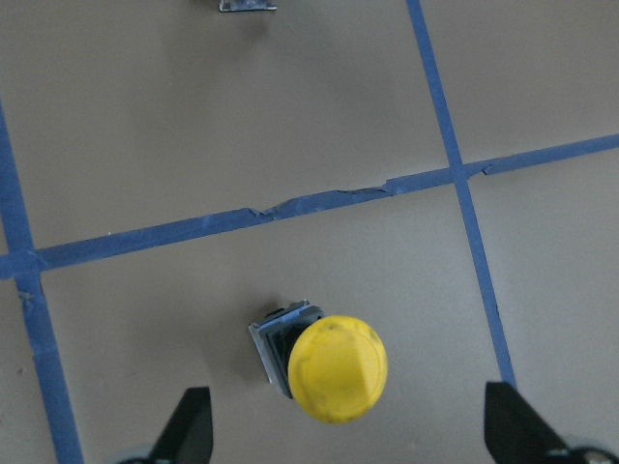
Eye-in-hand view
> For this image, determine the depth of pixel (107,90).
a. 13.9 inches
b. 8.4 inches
b
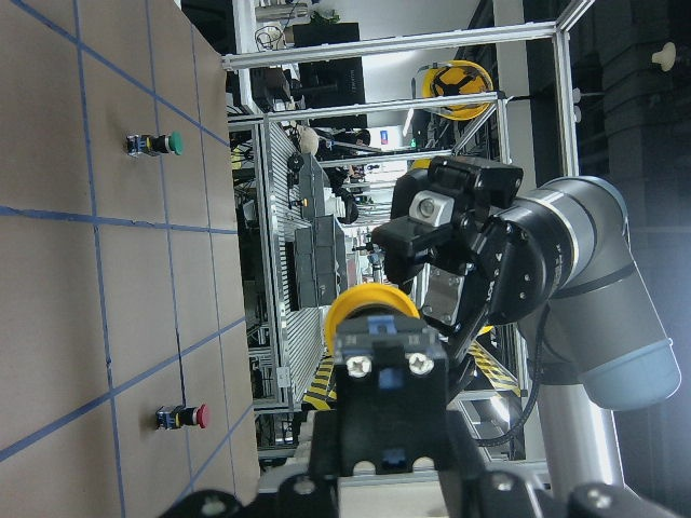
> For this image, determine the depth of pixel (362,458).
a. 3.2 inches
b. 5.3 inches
b
